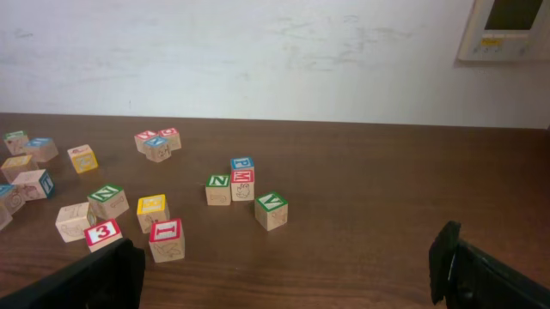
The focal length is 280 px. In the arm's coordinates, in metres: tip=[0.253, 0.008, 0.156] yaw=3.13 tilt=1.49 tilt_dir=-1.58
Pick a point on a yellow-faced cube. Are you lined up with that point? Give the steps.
Yellow-faced cube: pixel (153, 213)
Where the gripper would land, going straight down: below the picture
Gap right in the picture ≈ -0.137 m
Gap up in the picture ≈ 0.176 m
Picture right, in the arm's axes = (cos(yaw), sin(yaw)) = (cos(3.13), sin(3.13)) = (-1.000, 0.012)
Picture up, in the arm's axes = (-sin(yaw), cos(yaw)) = (-0.012, -1.000)
Move = gap right × picture right + gap up × picture up = -0.137 × (-1.000, 0.012) + 0.176 × (-0.012, -1.000) = (0.135, -0.178) m
Goal = tip + move = (0.253, 0.008) + (0.135, -0.178) = (0.388, -0.170) m
Distance to move = √(0.135² + (-0.178)²) = 0.223 m
Lined up (within 0.02 m)? 0.223 ≥ 0.02, so no
